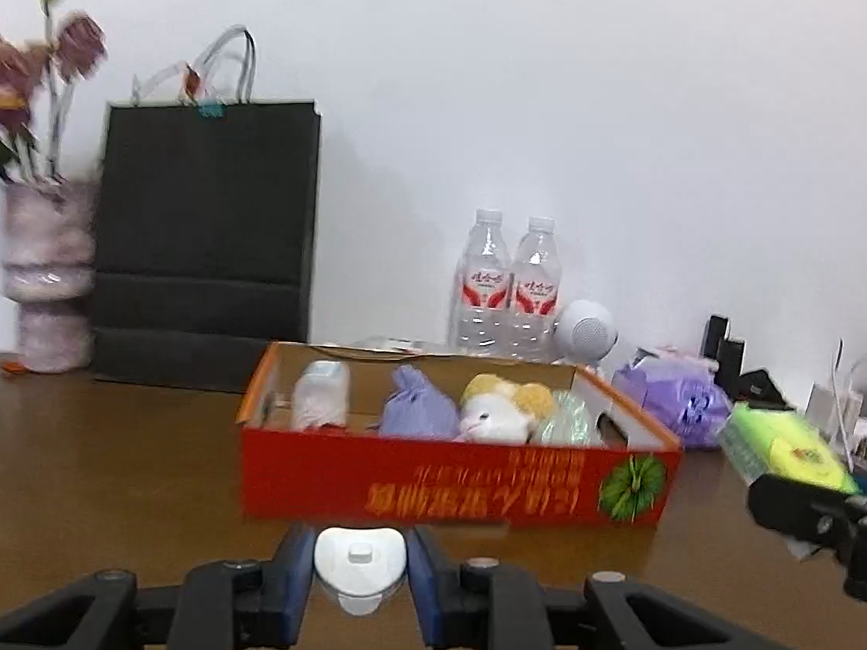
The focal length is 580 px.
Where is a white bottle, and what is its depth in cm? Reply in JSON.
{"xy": [483, 272], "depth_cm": 67.0}
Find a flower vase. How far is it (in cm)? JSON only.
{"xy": [48, 240], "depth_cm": 58.9}
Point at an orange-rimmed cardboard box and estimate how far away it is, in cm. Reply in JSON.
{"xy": [354, 475], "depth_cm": 38.3}
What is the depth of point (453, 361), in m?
0.591
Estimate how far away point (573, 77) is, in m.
0.636
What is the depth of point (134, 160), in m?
0.575
